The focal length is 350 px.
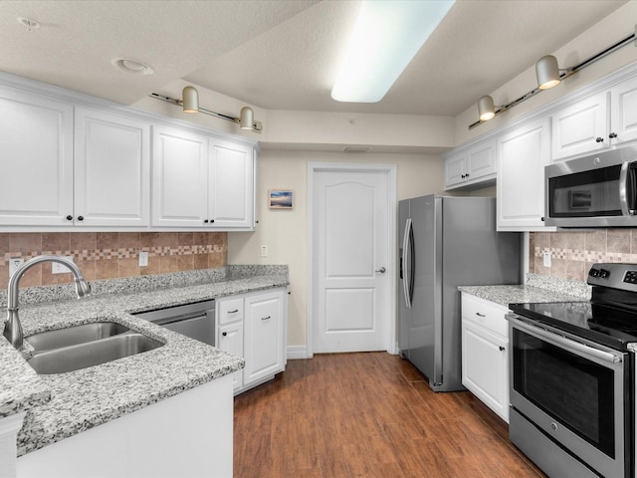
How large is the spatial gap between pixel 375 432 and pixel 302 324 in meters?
1.54

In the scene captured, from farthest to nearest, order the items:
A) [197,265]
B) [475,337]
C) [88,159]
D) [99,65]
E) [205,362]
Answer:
[197,265], [475,337], [88,159], [99,65], [205,362]

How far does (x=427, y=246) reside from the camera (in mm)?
3014

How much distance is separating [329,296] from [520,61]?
2.67 metres

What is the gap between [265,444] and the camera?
2195 millimetres

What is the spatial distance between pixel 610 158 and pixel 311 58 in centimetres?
187

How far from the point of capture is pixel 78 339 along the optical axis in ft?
5.96

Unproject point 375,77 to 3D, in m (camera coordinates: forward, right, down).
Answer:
(2.35, 0.39, -1.09)

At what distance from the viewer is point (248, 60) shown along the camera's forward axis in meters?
2.45

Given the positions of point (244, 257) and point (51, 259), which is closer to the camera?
point (51, 259)

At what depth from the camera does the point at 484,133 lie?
2.98m

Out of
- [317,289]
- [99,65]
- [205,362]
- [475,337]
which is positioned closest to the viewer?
[205,362]

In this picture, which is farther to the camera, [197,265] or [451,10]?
[197,265]

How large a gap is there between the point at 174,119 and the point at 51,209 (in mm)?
1052

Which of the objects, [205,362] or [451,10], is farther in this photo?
[451,10]

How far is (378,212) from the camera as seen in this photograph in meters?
3.86

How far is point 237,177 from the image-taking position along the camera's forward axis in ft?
10.2

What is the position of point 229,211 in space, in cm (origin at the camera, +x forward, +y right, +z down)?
(305, -78, -24)

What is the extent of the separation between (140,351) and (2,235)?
1.30 metres

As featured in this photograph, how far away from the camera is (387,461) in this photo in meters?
2.03

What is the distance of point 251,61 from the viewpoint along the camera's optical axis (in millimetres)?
2467

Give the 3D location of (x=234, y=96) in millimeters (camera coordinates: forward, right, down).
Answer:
(3086, -745, -1265)

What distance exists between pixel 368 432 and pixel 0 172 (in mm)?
2664
